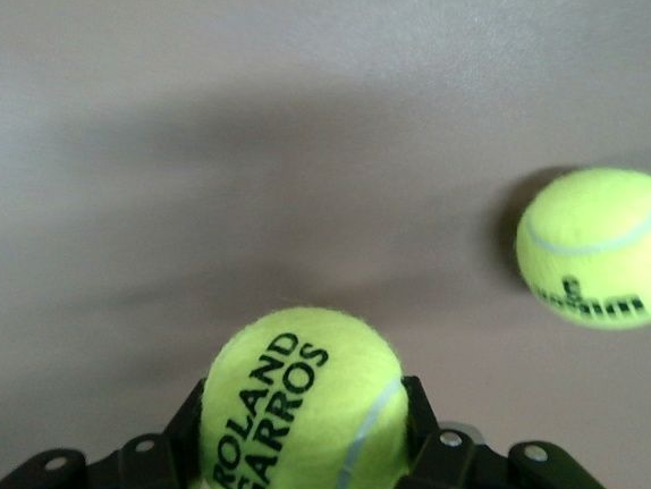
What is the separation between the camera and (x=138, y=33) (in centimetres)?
20.2

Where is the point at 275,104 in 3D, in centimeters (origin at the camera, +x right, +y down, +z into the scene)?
(-2.4, -6.7, 21.0)

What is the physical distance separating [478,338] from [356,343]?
145mm

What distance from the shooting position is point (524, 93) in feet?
0.66

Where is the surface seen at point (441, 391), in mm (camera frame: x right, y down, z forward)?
(70, 88, 263)

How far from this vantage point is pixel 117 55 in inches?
8.11

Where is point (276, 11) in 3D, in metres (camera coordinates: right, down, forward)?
(-0.022, -0.105, 0.195)

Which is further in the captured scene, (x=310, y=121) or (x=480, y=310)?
(x=480, y=310)

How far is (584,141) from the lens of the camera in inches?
8.14

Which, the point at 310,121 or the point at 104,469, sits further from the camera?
the point at 310,121

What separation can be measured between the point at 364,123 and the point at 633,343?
7.78 inches

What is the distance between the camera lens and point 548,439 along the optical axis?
271 millimetres

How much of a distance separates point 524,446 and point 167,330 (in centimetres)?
20.7

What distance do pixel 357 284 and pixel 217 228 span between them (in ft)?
0.27

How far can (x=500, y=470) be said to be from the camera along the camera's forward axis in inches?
4.18

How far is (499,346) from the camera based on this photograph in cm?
24.9

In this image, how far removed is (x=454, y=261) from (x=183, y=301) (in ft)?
0.50

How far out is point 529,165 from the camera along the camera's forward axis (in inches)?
8.37

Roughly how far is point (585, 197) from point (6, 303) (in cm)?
30.7

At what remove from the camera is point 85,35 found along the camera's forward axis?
20.4cm

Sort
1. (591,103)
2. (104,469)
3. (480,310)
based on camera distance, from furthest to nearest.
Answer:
(480,310) > (591,103) > (104,469)

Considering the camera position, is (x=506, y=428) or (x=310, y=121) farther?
(x=506, y=428)

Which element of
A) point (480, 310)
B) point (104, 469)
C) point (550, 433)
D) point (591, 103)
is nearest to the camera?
point (104, 469)
